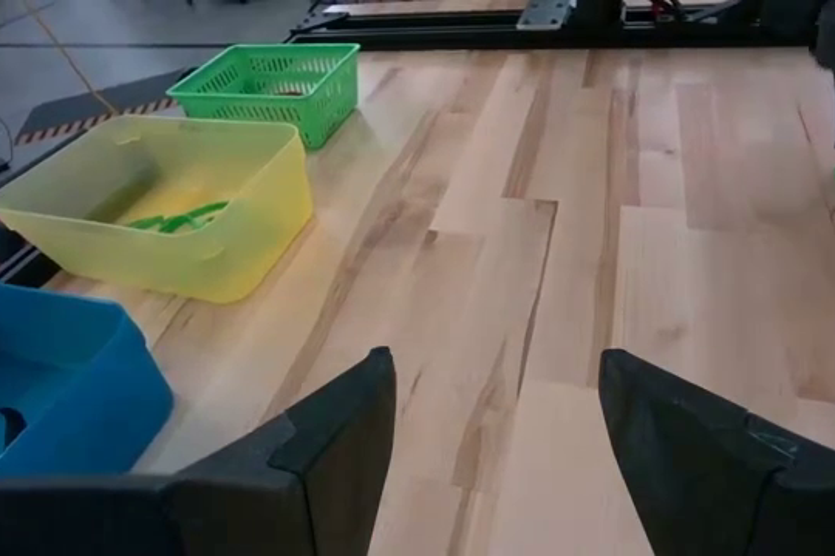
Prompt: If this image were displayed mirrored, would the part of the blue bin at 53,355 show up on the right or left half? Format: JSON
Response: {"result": "right"}

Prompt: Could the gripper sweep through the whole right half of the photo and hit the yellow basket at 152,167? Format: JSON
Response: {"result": "no"}

